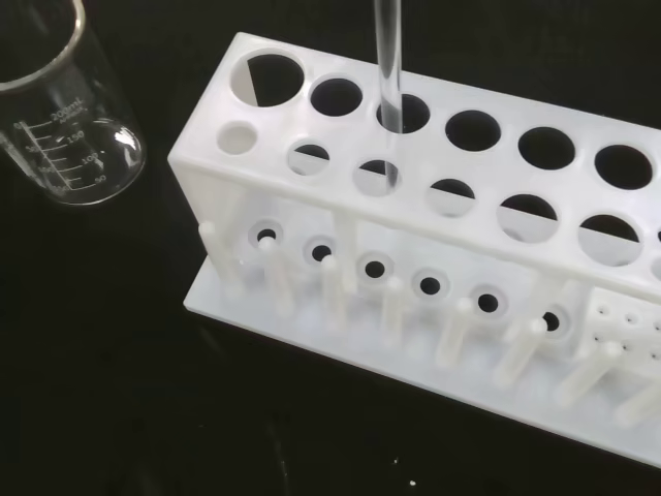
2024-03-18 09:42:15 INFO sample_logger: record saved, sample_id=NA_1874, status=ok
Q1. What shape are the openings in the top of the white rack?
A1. Round

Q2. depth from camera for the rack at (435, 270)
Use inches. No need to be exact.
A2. 12 inches.

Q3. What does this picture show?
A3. A white plastic test tube rack with holes and pegs stands on a dark surface beside a clear graduated beaker, with a clear tube or rod above the rack.

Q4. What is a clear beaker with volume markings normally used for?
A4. Holding and roughly measuring liquids

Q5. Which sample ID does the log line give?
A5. NA_1874

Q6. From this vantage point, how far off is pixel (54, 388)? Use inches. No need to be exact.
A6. 12 inches.

